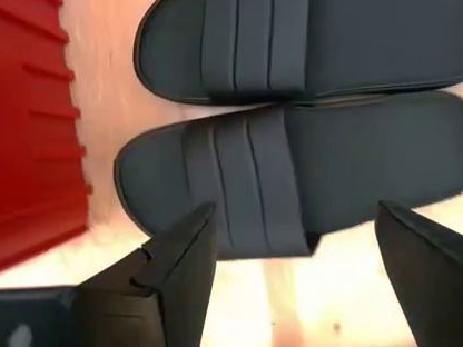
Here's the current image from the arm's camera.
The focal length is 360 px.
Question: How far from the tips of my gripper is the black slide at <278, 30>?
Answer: 17.6 cm

